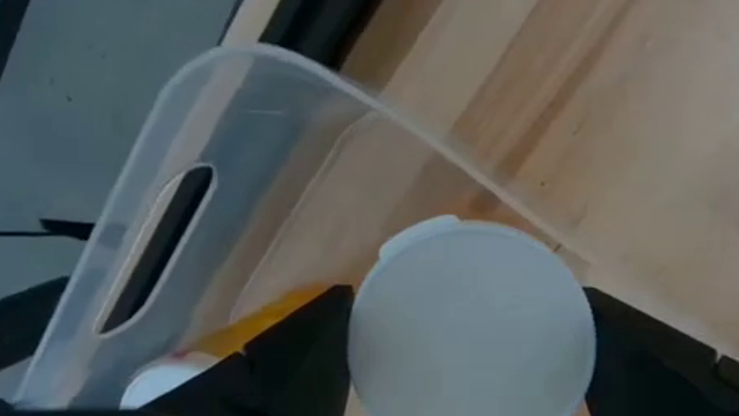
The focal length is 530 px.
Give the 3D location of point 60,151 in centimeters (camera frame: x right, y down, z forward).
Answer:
(-70.8, -12.8, 128.7)

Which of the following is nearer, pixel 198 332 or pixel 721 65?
pixel 721 65

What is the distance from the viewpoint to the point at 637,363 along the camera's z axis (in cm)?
7.4

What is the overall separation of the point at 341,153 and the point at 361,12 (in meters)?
0.045

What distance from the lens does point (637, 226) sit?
150 millimetres

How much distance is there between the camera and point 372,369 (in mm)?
96

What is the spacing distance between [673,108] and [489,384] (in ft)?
0.328

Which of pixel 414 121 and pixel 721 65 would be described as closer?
pixel 721 65

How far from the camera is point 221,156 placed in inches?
5.22

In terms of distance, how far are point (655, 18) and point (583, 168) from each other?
4.5 cm

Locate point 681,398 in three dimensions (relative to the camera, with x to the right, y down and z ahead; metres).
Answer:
(0.041, 0.025, 0.064)

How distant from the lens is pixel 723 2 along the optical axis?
133mm

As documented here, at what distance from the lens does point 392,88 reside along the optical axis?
0.555 feet

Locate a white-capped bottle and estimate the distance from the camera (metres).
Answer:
[470, 340], 0.092 metres

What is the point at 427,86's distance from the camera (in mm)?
164

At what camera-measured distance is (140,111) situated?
119.1 centimetres

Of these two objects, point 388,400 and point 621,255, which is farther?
point 621,255

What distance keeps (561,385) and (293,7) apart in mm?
125
